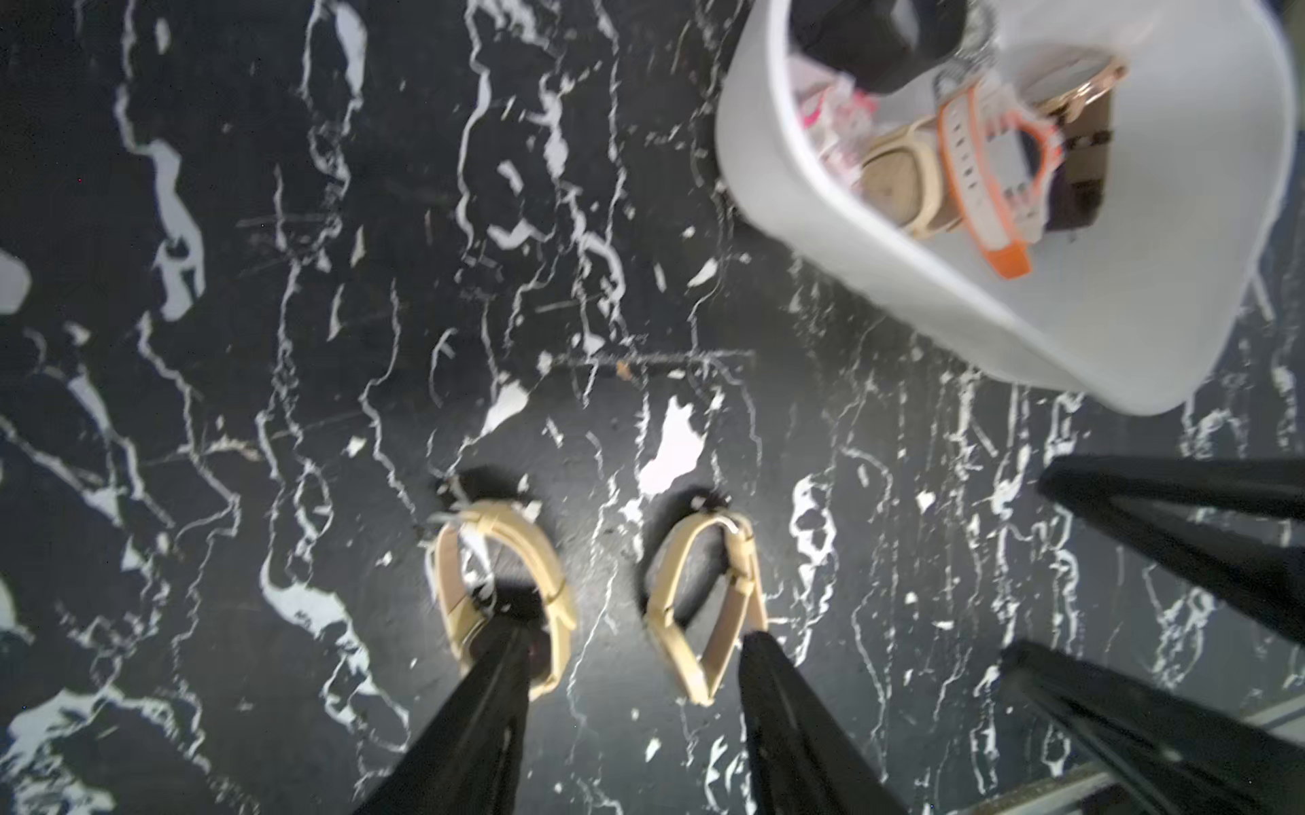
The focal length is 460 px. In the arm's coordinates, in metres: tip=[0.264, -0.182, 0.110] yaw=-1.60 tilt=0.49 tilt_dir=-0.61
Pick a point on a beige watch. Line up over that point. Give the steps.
Beige watch: pixel (700, 674)
Where the gripper would land: (572, 510)
Error right in the picture ≈ 0.045 m
Error up in the picture ≈ -0.055 m
Picture right, in the arm's axes = (cos(yaw), sin(yaw)) = (cos(-1.60), sin(-1.60)) = (-0.029, -1.000)
Picture up, in the arm's axes = (-sin(yaw), cos(yaw)) = (1.000, -0.029)
Move = error right * picture right + error up * picture up = 0.045 * (-0.029, -1.000) + (-0.055) * (1.000, -0.029) = (-0.056, -0.043) m
Goal = tip + move = (0.264, -0.182) + (-0.056, -0.043) = (0.208, -0.225) m
Distance to move = sqrt((-0.056)^2 + (-0.043)^2) = 0.071 m
Lined up to begin with (within 0.02 m)? 0.071 >= 0.02, so no
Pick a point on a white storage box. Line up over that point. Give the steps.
White storage box: pixel (1121, 312)
Where the gripper would land: (572, 510)
Error right in the picture ≈ 0.267 m
Error up in the picture ≈ 0.080 m
Picture right, in the arm's axes = (cos(yaw), sin(yaw)) = (cos(-1.60), sin(-1.60)) = (-0.029, -1.000)
Picture up, in the arm's axes = (-sin(yaw), cos(yaw)) = (1.000, -0.029)
Move = error right * picture right + error up * picture up = 0.267 * (-0.029, -1.000) + 0.080 * (1.000, -0.029) = (0.072, -0.269) m
Goal = tip + move = (0.264, -0.182) + (0.072, -0.269) = (0.336, -0.451) m
Distance to move = sqrt(0.072^2 + (-0.269)^2) = 0.278 m
Lined up to begin with (within 0.02 m)? 0.278 >= 0.02, so no
